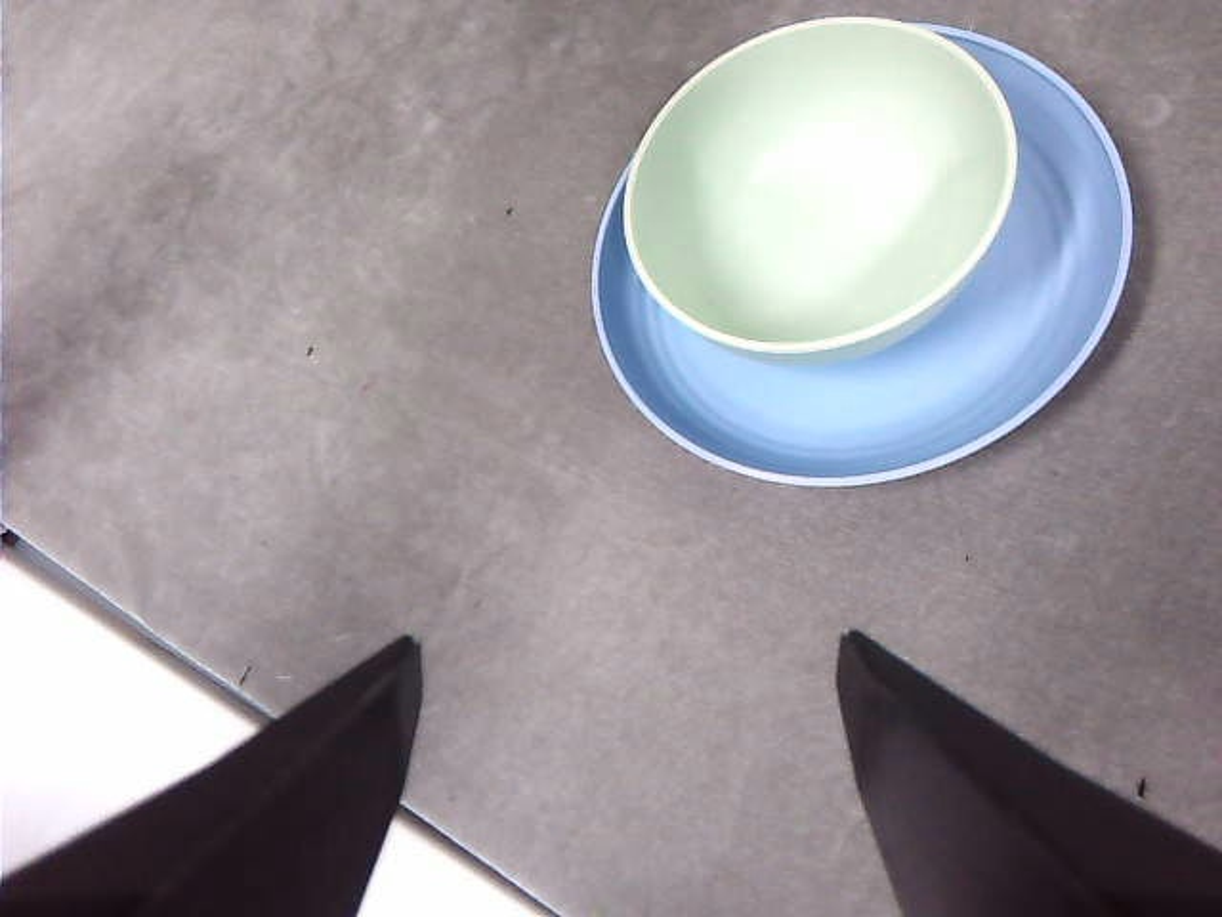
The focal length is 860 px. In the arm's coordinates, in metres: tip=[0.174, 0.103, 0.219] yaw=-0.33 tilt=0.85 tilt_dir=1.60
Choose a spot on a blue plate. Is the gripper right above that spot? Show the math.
Blue plate: at (888, 415)
Where the gripper would land: (838, 763)
Error right in the picture ~ 0.031 m
Error up in the picture ~ 0.123 m
Picture right, in the arm's axes = (cos(yaw), sin(yaw)) = (cos(-0.33), sin(-0.33)) = (0.946, -0.324)
Picture up, in the arm's axes = (-sin(yaw), cos(yaw)) = (0.324, 0.946)
Move = error right * picture right + error up * picture up = 0.031 * (0.946, -0.324) + 0.123 * (0.324, 0.946) = (0.069, 0.106) m
Target = tip + move = (0.174, 0.103) + (0.069, 0.106) = (0.243, 0.209) m
Length of the move = sqrt(0.069**2 + 0.106**2) = 0.126 m
Lined up (within 0.02 m)? 0.126 >= 0.02, so no
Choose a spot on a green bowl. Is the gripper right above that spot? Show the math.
Green bowl: at (821, 186)
Where the gripper would land: (838, 763)
Error right in the picture ~ 0.015 m
Error up in the picture ~ 0.234 m
Picture right, in the arm's axes = (cos(yaw), sin(yaw)) = (cos(-0.33), sin(-0.33)) = (0.946, -0.324)
Picture up, in the arm's axes = (-sin(yaw), cos(yaw)) = (0.324, 0.946)
Move = error right * picture right + error up * picture up = 0.015 * (0.946, -0.324) + 0.234 * (0.324, 0.946) = (0.090, 0.217) m
Target = tip + move = (0.174, 0.103) + (0.090, 0.217) = (0.264, 0.320) m
Length of the move = sqrt(0.090**2 + 0.217**2) = 0.235 m
Lined up (within 0.02 m)? 0.235 >= 0.02, so no
